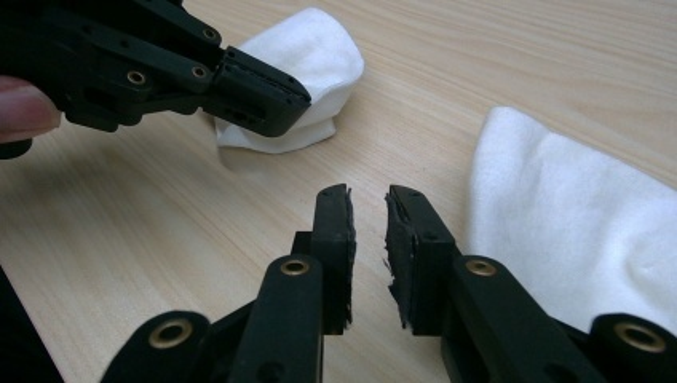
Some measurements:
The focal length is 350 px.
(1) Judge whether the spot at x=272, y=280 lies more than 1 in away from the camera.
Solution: yep
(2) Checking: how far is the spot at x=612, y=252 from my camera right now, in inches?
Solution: Its depth is about 4.7 in.
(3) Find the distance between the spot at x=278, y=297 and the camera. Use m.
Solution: The spot at x=278, y=297 sits about 0.062 m away.
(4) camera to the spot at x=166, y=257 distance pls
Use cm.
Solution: Close to 15.4 cm.
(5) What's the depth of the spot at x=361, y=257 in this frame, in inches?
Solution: 5.7 in or so.
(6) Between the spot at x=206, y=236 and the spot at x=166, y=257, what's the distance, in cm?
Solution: Roughly 1.9 cm.
